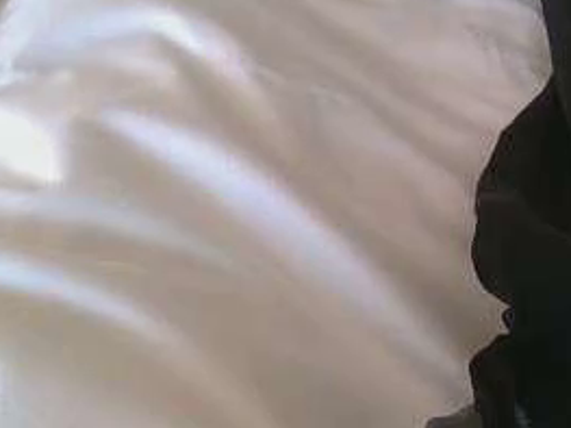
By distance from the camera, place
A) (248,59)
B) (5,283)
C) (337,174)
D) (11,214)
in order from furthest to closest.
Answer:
(248,59) > (337,174) > (11,214) > (5,283)

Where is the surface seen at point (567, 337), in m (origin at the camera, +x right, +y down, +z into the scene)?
(0.077, 0.034, 0.226)

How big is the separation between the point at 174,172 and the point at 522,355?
115mm

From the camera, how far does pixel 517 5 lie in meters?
0.42

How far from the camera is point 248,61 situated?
322 millimetres

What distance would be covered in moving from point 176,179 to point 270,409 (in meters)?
0.09

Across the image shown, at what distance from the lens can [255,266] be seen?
237 millimetres

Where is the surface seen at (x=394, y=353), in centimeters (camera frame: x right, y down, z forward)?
(2.8, 3.6, 21.9)

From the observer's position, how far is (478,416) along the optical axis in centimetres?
20.6

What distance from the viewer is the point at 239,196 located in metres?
0.26

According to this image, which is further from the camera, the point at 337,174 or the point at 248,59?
the point at 248,59

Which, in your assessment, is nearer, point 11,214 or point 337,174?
point 11,214

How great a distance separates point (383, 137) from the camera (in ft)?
1.02

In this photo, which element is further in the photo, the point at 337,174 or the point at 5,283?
the point at 337,174

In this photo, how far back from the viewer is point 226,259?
0.780 feet

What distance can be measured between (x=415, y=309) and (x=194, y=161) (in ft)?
0.27

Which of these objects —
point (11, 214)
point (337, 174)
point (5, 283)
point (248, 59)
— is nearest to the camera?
point (5, 283)

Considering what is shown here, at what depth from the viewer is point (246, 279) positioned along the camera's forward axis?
0.762 ft

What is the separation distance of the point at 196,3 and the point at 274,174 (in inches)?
4.40

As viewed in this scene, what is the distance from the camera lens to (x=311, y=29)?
369 millimetres

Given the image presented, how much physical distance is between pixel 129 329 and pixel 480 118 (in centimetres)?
18.4

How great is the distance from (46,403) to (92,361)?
0.56 inches

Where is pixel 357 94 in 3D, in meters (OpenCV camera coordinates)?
(0.028, -0.046, 0.330)
